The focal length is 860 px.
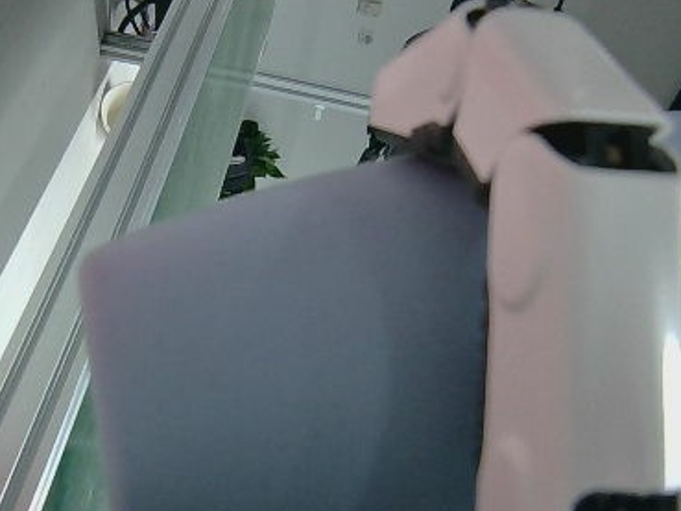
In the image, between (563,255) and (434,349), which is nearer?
(563,255)

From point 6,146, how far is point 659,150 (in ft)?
2.673

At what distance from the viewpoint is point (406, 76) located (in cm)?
14.1

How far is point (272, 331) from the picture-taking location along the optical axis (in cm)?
11.1

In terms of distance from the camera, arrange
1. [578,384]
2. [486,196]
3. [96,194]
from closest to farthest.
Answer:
[578,384] < [486,196] < [96,194]

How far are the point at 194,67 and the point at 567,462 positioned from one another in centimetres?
62.9

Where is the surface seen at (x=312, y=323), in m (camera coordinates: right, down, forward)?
(-0.004, 0.009, 0.111)

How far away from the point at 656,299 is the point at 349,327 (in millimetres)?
40

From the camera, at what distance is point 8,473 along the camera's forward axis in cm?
39.0

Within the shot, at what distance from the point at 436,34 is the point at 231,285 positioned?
0.047 m

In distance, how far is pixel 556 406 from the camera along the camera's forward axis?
8.2cm

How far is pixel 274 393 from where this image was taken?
0.356ft

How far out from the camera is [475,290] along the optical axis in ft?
0.373

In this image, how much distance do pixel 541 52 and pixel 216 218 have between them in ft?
0.160

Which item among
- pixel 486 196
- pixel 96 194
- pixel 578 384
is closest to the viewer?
pixel 578 384

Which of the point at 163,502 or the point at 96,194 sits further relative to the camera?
the point at 96,194

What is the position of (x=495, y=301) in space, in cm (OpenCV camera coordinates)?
(1.7, 0.5, 9.4)

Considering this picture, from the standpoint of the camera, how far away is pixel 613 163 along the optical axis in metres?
0.091

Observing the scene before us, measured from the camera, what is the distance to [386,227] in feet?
0.386

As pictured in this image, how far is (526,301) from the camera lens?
89mm

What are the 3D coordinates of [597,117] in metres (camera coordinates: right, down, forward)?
(0.026, -0.014, 0.092)

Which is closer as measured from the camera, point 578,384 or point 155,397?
point 578,384
